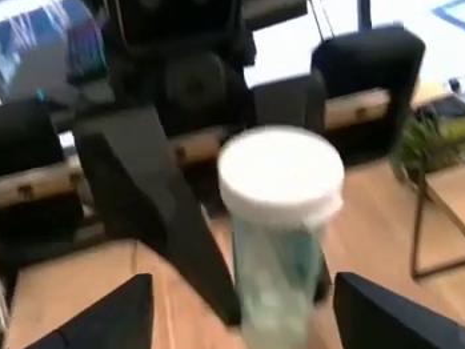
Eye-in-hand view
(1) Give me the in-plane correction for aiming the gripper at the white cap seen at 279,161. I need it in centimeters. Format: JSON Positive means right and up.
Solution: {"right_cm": 0.3, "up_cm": 3.5}
